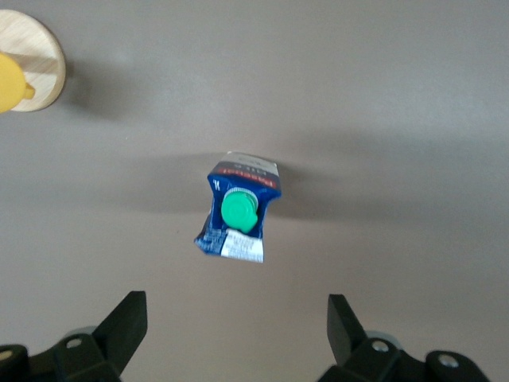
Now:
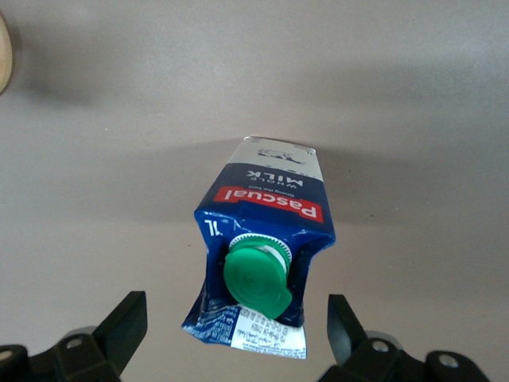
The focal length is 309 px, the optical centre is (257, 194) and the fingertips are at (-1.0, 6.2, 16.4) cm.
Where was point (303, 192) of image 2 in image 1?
[266, 176]
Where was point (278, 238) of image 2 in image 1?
[252, 192]
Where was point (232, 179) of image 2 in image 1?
[225, 166]
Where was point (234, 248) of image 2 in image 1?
[227, 195]
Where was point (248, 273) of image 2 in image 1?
[234, 207]
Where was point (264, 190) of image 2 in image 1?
[244, 172]
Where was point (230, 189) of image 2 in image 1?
[225, 169]
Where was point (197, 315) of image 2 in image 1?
[203, 236]
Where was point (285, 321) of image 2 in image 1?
[253, 235]
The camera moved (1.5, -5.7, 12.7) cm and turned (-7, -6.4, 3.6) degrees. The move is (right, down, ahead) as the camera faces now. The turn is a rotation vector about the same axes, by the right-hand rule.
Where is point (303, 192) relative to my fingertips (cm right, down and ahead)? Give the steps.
Same point in image 1: (266, 176)
Lens distortion: small
Corrected for the turn = (266, 176) rotated by (7, 6.4, -3.6) degrees = (299, 136)
Shift in y = 136 - 192 = -56 px
Pixels from centre = 136 - 194 = -58 px
Depth = (focal length * move down - pixels from centre * move ahead) / shift = (309 * (-5.7) - (-58) * 12.7) / (-56) = (-1761.3 - (-736.6)) / (-56) = -1024.7 / (-56) = 18.3 cm
Right of the camera = (x - centre x) * depth / focal length = (303 - 257) * 18.3 / 309 = 2.7 cm
Down from the camera = (y - centre y) * depth / focal length = (192 - 194) * 18.3 / 309 = -0.1 cm
From the fingertips = (right, down, depth) - fingertips = (2.7, -0.1, 18.3) - (-1.0, 6.2, 16.4) = (3.7, -6.3, 1.9) cm
Would the fingertips close on that exact spot? no
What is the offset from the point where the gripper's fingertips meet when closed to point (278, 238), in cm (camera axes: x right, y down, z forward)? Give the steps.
Same point in image 1: (252, 192)
Lens distortion: small
Corrected for the turn = (252, 192) rotated by (7, 6.4, -3.6) degrees = (285, 153)
Shift in y = 153 - 238 = -85 px
Pixels from centre = 153 - 194 = -41 px
Depth = (focal length * move down - pixels from centre * move ahead) / shift = (309 * (-5.7) - (-41) * 12.7) / (-85) = (-1761.3 - (-520.7)) / (-85) = -1240.6 / (-85) = 14.6 cm
Right of the camera = (x - centre x) * depth / focal length = (278 - 257) * 14.6 / 309 = 1.0 cm
Down from the camera = (y - centre y) * depth / focal length = (238 - 194) * 14.6 / 309 = 2.1 cm
From the fingertips = (right, down, depth) - fingertips = (1.0, 2.1, 14.6) - (-1.0, 6.2, 16.4) = (2.0, -4.1, -1.8) cm
Would the fingertips close on that exact spot? no
